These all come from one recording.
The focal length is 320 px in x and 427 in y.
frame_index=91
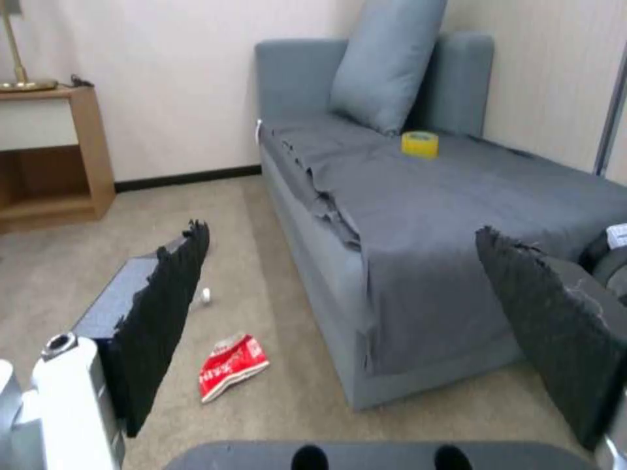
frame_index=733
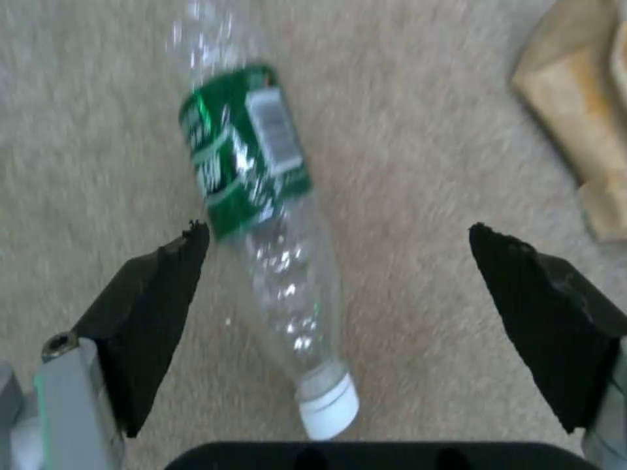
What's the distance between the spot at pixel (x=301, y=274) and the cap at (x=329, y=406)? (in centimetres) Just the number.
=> 5
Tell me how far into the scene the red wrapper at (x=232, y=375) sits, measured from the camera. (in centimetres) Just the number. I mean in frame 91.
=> 76
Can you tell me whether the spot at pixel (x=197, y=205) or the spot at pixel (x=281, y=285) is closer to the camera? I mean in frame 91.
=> spot at pixel (x=281, y=285)
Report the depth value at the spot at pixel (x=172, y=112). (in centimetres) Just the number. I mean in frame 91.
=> 174
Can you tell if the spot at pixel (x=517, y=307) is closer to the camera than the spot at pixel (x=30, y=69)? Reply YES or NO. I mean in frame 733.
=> YES
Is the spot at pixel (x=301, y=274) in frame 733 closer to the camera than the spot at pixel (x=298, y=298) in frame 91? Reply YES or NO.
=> YES
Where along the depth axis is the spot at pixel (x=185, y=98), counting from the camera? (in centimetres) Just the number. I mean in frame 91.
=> 174
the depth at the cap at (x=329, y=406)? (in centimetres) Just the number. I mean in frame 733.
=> 16
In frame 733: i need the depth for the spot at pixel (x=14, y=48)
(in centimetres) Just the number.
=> 18
